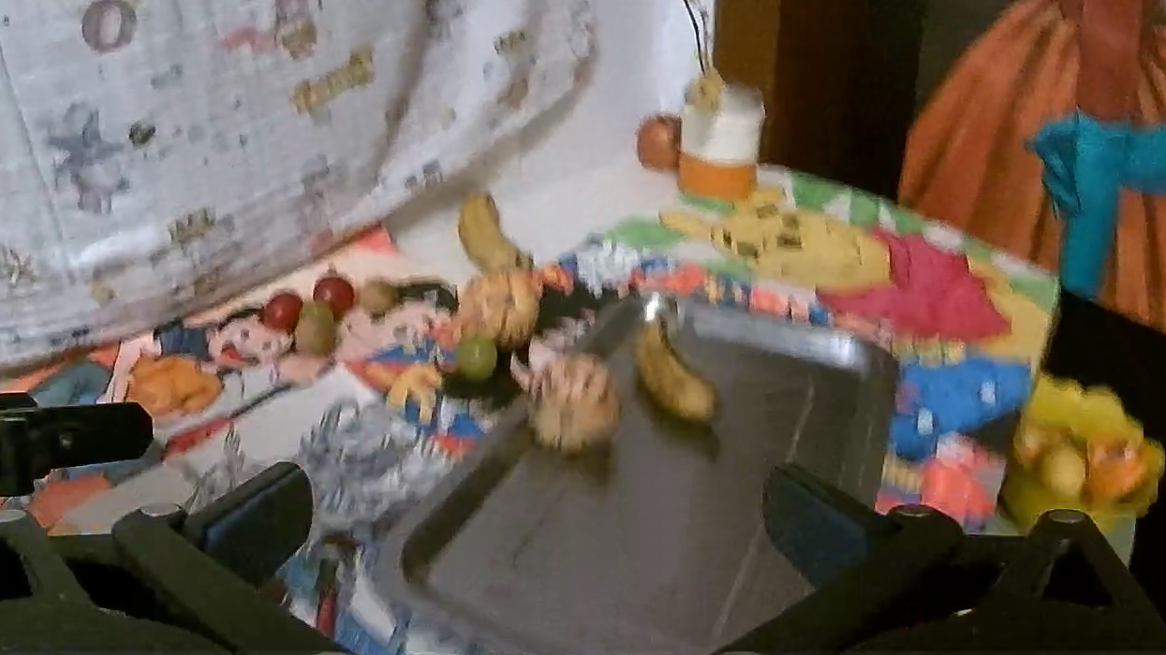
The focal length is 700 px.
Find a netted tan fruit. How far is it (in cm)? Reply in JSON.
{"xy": [574, 399], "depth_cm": 35.4}
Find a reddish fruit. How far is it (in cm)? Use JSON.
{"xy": [658, 143], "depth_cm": 72.4}
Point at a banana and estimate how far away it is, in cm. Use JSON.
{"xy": [673, 371], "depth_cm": 39.6}
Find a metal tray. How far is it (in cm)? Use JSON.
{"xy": [792, 404], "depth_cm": 39.8}
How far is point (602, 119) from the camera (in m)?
0.73
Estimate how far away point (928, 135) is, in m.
0.77
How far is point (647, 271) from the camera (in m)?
0.55
